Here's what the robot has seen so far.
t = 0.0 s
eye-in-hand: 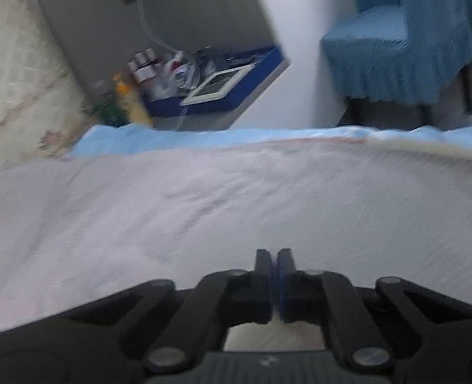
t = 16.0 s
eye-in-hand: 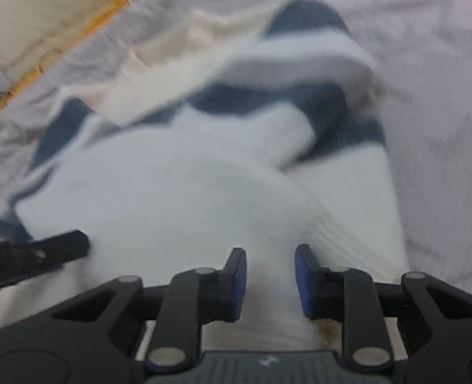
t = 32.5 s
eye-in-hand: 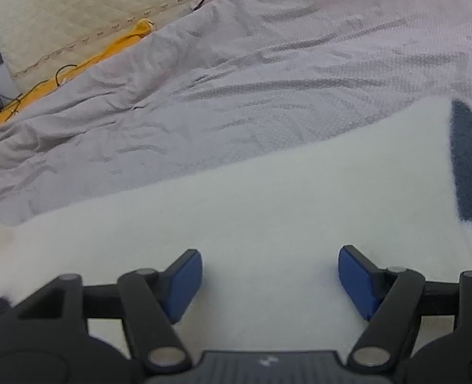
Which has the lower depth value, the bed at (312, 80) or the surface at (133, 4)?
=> The bed at (312, 80)
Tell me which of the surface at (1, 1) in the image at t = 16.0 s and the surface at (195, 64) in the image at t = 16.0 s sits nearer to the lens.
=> The surface at (195, 64) in the image at t = 16.0 s
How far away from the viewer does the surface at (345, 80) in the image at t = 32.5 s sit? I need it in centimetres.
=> 46.4 centimeters
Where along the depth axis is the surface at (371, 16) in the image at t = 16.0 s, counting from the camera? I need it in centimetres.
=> 38.0 centimeters
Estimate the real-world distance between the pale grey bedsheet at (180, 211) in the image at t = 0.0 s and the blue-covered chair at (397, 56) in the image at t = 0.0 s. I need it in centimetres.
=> 93.4 centimeters
